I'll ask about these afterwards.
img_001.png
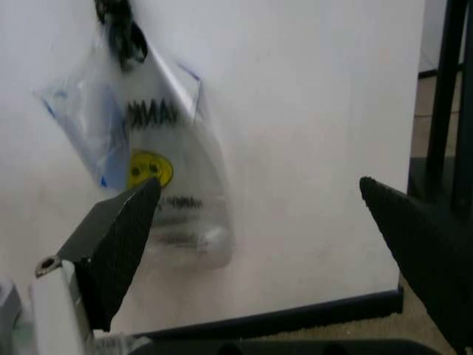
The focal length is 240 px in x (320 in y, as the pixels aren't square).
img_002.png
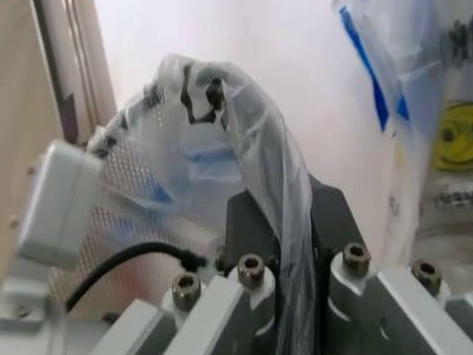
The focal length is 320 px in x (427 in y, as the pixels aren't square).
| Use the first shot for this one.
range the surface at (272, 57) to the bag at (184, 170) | 221 mm |
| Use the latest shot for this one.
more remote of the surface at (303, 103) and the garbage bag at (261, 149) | The surface at (303, 103) |
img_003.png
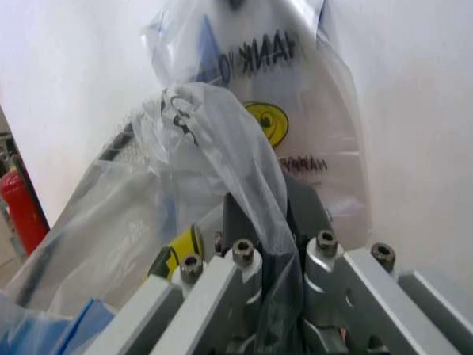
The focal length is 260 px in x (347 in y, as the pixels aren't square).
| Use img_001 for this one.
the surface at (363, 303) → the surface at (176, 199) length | 471 mm |
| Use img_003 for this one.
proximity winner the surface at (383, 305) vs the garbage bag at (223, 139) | The surface at (383, 305) |
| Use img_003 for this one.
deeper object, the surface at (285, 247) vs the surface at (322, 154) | The surface at (322, 154) |
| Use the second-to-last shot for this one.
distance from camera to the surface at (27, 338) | 131 mm |
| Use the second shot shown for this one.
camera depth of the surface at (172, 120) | 149 mm |
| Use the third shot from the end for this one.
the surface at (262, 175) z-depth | 476 mm |
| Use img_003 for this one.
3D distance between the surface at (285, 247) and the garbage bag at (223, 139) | 46 mm |
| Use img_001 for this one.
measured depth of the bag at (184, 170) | 460 mm |
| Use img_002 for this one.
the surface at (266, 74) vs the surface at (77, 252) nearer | The surface at (77, 252) |
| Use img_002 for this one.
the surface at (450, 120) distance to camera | 383 mm |
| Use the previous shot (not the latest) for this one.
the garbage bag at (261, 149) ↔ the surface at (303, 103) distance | 423 mm |
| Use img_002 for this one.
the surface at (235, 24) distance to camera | 579 mm |
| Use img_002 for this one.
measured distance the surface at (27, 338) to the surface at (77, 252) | 31 mm |
